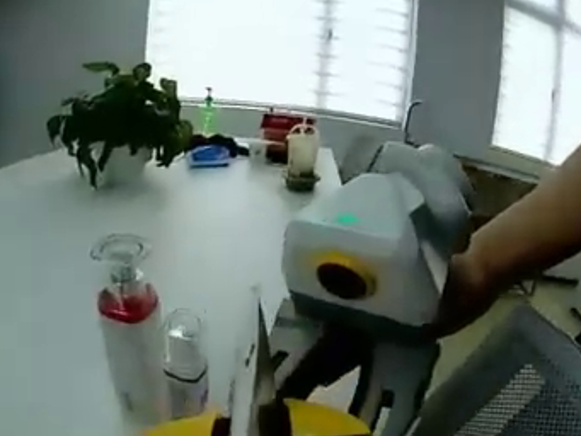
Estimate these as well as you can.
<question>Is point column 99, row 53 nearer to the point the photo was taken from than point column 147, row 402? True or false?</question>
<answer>False</answer>
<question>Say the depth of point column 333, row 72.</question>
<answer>Its depth is about 2.25 m.</answer>
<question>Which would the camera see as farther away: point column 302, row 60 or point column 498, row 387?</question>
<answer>It would be point column 302, row 60.</answer>
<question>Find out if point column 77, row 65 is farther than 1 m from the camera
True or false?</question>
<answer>True</answer>
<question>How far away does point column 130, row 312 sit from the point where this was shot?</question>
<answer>The camera is 0.22 m from point column 130, row 312.</answer>
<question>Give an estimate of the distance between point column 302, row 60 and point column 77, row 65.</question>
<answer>1.64 m or so.</answer>
